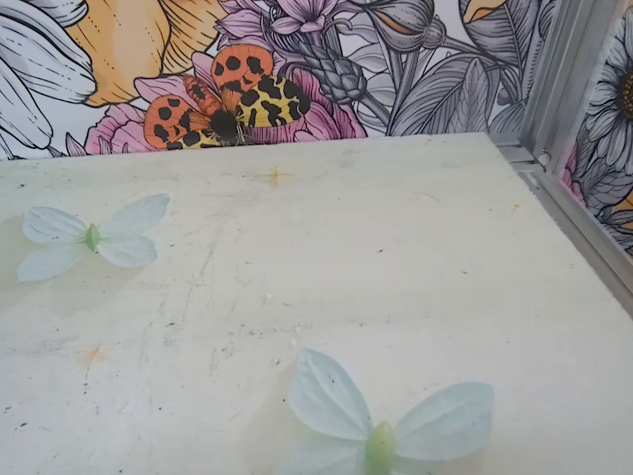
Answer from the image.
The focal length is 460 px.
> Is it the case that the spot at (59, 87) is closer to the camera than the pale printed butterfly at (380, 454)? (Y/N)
N.
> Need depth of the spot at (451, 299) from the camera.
Approximately 27.9 cm.
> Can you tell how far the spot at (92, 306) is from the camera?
I'd estimate 27.5 cm.
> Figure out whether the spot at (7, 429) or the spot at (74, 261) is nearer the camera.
Going with the spot at (7, 429).
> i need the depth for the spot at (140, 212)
Its depth is about 34.8 cm.
